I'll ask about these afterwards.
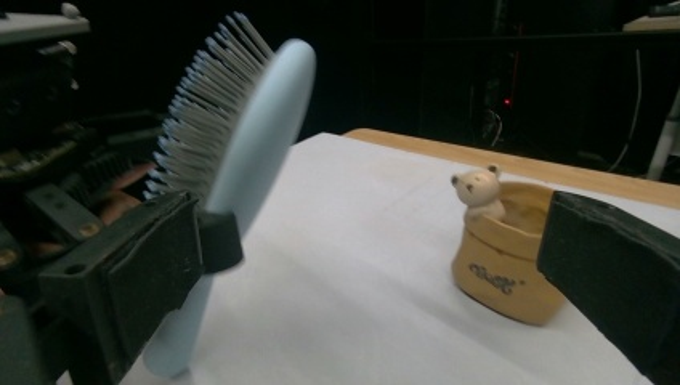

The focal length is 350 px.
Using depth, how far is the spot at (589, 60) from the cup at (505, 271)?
Approximately 1.48m.

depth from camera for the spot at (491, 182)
0.23m from the camera.

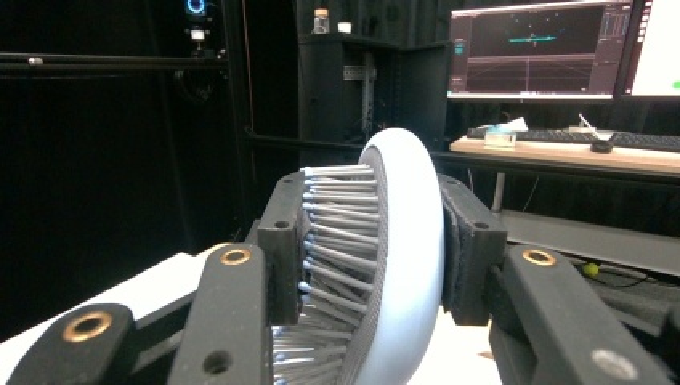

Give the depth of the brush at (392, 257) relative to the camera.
0.08m, roughly.

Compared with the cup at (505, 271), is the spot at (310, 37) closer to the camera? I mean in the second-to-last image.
no

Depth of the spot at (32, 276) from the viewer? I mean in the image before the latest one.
It's roughly 0.10m from the lens.

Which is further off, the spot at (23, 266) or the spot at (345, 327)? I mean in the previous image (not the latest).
The spot at (345, 327) sits farther back.

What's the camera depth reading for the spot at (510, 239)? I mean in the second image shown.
Close to 1.59m.

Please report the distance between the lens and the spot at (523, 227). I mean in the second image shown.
It's 1.56m away.

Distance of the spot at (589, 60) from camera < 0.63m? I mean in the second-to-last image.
no

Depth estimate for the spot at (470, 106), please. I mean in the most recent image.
The depth is 1.78m.

